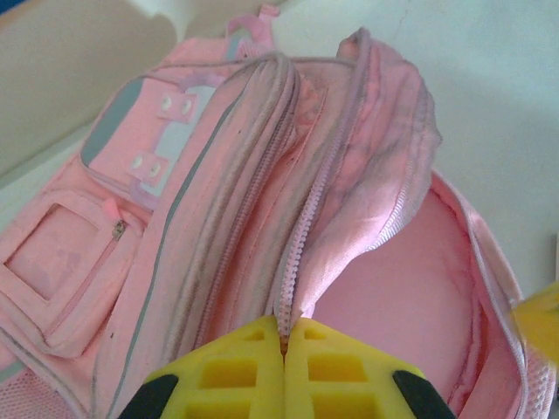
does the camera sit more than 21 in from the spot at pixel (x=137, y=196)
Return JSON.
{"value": false}
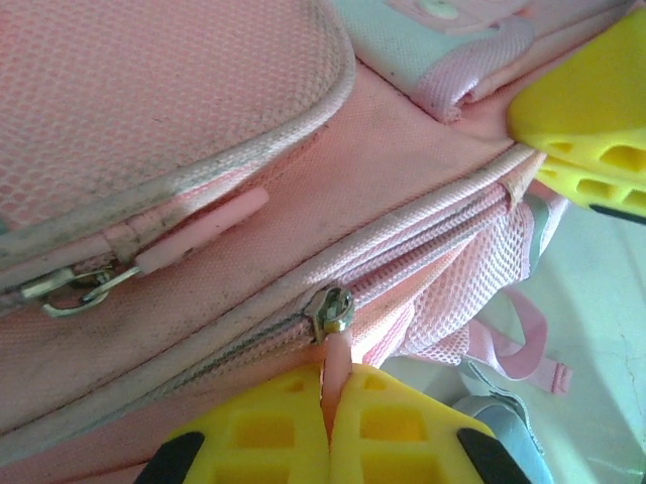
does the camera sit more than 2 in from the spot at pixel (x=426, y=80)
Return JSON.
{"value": true}
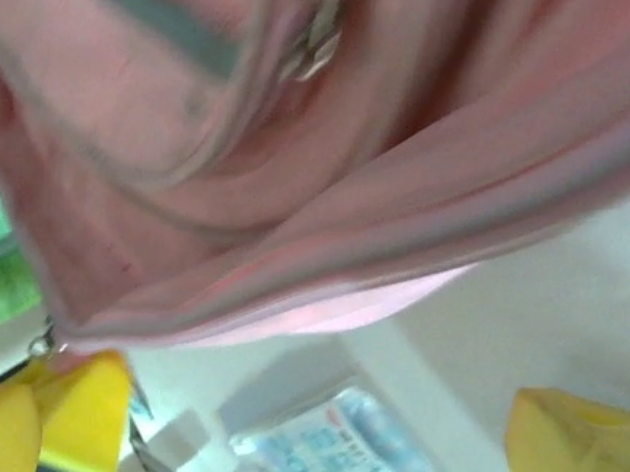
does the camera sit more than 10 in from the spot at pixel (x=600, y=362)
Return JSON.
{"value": false}
